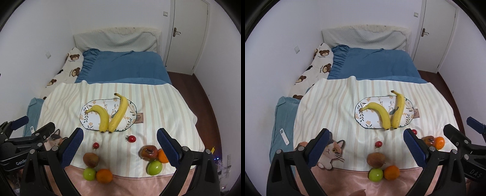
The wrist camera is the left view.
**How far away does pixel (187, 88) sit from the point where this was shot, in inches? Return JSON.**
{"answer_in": 57.4}

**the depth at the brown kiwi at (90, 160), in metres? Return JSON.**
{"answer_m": 0.282}

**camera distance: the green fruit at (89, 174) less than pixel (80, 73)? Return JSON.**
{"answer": true}

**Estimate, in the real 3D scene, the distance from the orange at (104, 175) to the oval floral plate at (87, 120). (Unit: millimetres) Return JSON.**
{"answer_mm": 262}

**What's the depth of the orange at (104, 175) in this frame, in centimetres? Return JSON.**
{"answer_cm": 25.1}

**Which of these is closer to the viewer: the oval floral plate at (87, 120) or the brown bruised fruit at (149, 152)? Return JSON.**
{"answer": "brown bruised fruit"}

